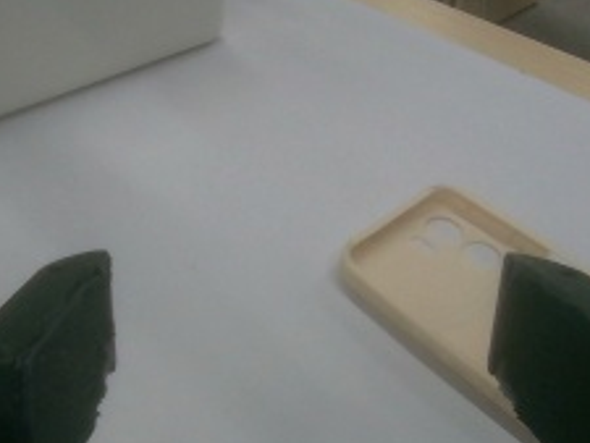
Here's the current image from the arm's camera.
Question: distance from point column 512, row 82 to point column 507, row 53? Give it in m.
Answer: 0.087 m

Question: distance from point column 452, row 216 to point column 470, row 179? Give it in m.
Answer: 0.034 m

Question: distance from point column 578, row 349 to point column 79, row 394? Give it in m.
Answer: 0.070 m

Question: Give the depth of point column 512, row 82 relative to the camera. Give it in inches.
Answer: 15.2 in

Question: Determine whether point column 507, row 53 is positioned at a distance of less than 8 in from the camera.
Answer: No

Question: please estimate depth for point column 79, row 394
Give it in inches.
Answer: 3.1 in

